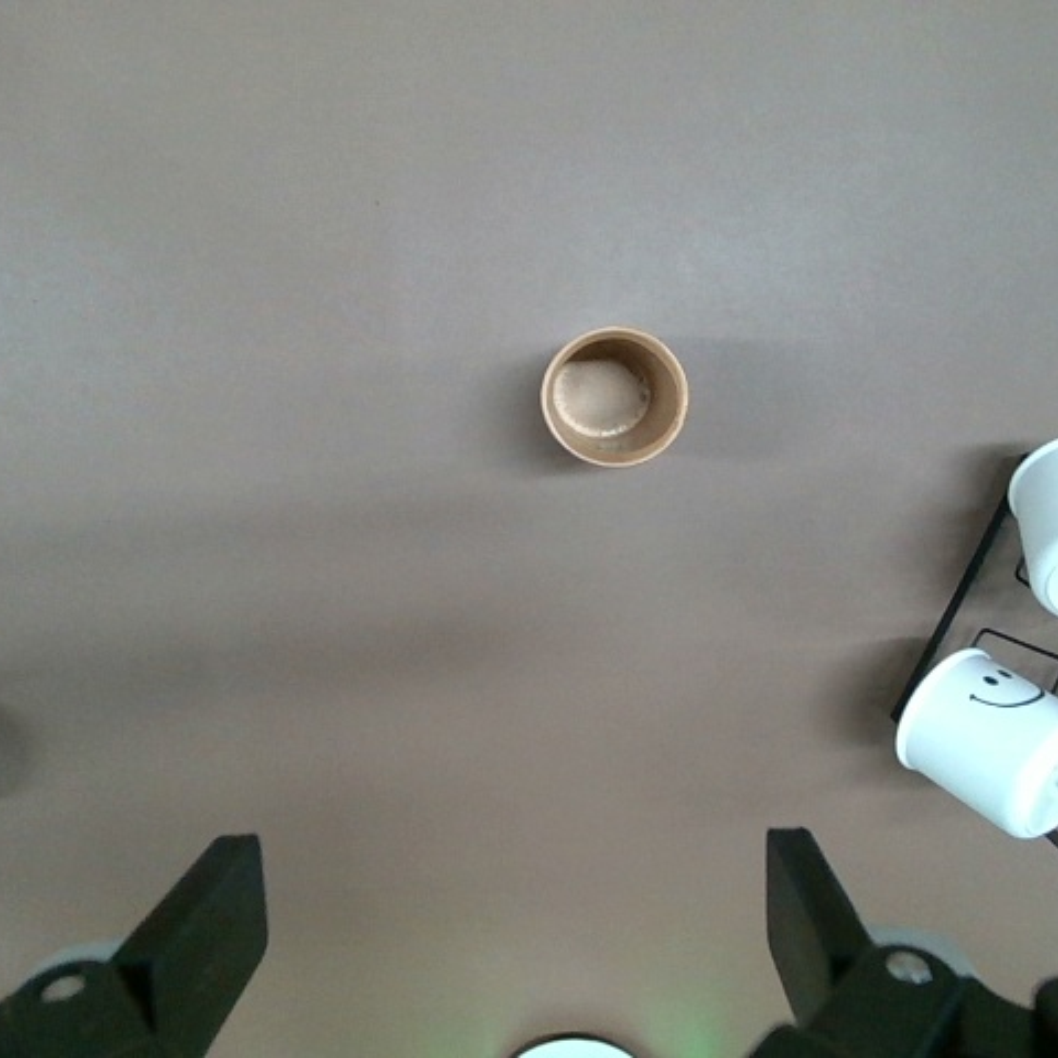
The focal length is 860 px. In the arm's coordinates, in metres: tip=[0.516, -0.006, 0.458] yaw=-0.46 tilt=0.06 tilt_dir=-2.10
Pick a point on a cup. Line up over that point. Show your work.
Cup: at (1015, 750)
Where the gripper would land: (557, 499)
Gap right in the image ≈ 0.267 m
Gap up in the image ≈ -0.130 m
Image right, in the arm's axes = (cos(yaw), sin(yaw)) = (cos(-0.46), sin(-0.46)) = (0.896, -0.444)
Image up, in the arm's axes = (-sin(yaw), cos(yaw)) = (0.444, 0.896)
Move = gap right × image right + gap up × image up = 0.267 × (0.896, -0.444) + (-0.130) × (0.444, 0.896) = (0.182, -0.235) m
Goal = tip + move = (0.516, -0.006) + (0.182, -0.235) = (0.698, -0.241) m
Length of the move = √(0.182² + (-0.235)²) = 0.297 m
Lined up before the move (within 0.02 m)? 0.297 ≥ 0.02, so no
